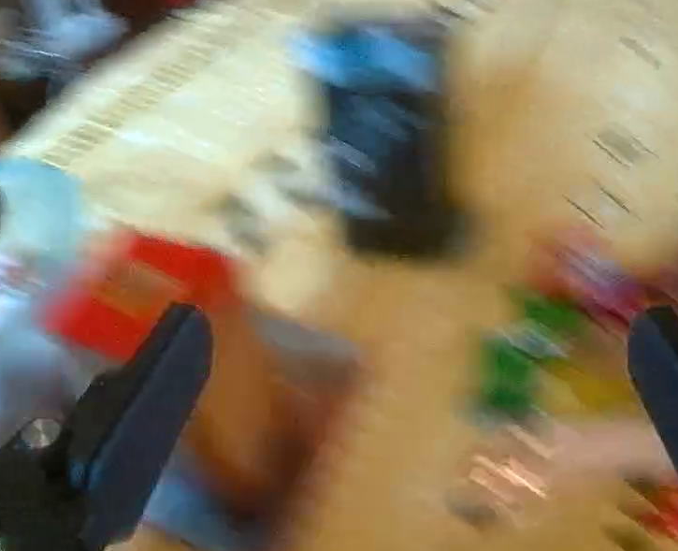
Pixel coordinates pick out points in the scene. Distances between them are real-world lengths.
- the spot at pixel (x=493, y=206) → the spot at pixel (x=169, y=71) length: 23.2 inches
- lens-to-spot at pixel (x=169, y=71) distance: 32.9 inches
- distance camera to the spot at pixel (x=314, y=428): 14.2 inches
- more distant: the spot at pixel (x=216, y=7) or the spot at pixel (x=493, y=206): the spot at pixel (x=216, y=7)
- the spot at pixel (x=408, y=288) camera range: 17.3 inches
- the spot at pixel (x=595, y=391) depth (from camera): 13.1 inches
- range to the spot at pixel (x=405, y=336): 16.1 inches
